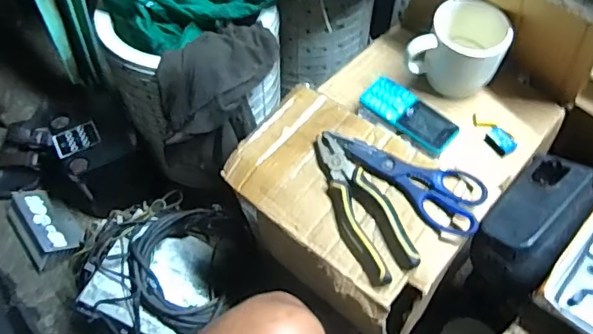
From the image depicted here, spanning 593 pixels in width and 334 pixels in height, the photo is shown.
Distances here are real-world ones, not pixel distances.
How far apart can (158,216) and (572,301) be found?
61.4 centimetres

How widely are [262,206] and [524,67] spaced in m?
0.413

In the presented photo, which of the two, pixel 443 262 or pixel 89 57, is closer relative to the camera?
pixel 443 262

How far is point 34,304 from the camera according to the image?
3.082 ft

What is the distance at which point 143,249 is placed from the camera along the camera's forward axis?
82.6 centimetres

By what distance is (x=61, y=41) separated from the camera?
105.7 cm

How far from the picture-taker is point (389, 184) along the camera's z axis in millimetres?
628

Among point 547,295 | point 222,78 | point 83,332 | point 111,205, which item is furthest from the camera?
point 111,205

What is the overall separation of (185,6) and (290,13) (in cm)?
20.5

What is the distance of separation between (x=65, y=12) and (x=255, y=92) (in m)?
0.431

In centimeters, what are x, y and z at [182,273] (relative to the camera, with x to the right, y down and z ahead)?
(-18.3, 17.1, 84.4)

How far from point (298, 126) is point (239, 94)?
5.16 inches

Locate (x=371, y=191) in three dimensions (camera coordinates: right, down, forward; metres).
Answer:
(0.088, 0.028, 0.621)

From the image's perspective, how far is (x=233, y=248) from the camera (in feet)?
3.001

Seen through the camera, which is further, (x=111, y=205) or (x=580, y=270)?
(x=111, y=205)

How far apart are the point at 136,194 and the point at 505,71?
70.6 cm

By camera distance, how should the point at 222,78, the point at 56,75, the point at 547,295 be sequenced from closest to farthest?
the point at 547,295 < the point at 222,78 < the point at 56,75

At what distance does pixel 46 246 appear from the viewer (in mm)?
940

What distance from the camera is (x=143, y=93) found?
82.9cm

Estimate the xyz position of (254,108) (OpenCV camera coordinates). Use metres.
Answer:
(-0.072, -0.101, 0.904)

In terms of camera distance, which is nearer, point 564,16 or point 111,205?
point 564,16

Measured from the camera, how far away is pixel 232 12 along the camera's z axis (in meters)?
0.815

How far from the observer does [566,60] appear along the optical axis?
2.125ft
